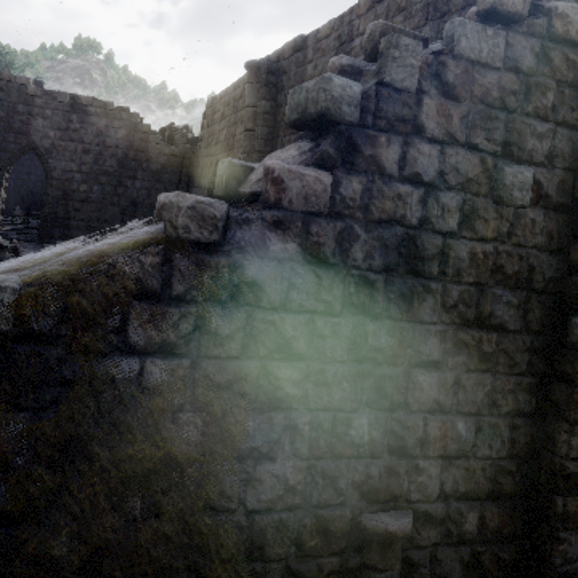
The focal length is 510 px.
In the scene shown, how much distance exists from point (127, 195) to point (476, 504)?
19914mm

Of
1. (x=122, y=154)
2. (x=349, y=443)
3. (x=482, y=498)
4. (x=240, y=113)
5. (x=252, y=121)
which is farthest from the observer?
(x=122, y=154)

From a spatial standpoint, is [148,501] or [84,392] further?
[148,501]

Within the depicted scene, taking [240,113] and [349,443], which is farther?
[240,113]

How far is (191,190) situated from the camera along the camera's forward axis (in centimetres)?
2171

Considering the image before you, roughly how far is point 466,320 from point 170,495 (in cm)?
304

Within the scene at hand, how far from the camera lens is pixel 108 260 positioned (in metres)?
3.80

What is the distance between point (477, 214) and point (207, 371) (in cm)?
288

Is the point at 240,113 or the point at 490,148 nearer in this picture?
the point at 490,148

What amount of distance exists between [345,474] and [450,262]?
6.96 feet

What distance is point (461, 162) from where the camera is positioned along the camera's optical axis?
480 centimetres

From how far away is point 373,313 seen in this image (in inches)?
186

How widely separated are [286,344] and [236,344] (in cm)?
44

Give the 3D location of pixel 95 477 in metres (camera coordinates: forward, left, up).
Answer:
(3.94, 1.45, -1.37)

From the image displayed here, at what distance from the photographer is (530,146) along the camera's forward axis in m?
5.06

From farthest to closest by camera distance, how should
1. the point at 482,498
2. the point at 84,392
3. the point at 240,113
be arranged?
the point at 240,113
the point at 482,498
the point at 84,392

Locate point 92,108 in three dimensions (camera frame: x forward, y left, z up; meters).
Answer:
(20.84, 8.59, 7.88)

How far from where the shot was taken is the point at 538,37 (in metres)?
4.88

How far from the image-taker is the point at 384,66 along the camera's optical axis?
14.2 feet

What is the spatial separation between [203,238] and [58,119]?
789 inches

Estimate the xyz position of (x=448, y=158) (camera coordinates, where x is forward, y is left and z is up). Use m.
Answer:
(4.74, -1.45, 1.22)

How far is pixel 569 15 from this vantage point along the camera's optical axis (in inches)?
192

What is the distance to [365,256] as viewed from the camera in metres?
4.59
